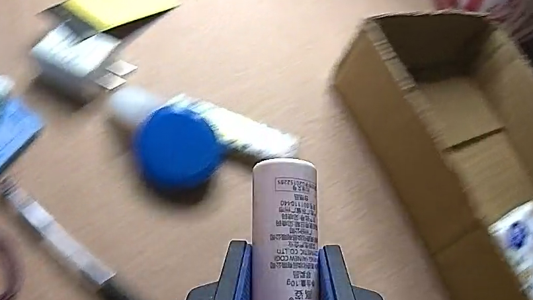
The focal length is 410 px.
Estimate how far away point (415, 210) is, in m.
0.25
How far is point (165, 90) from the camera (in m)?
0.26
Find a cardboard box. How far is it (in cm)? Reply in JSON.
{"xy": [467, 133], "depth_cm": 32.5}
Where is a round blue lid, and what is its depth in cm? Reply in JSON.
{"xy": [177, 148], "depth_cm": 22.3}
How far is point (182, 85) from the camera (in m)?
0.27
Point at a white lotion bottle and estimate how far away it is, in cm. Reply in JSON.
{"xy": [284, 184], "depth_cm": 11.7}
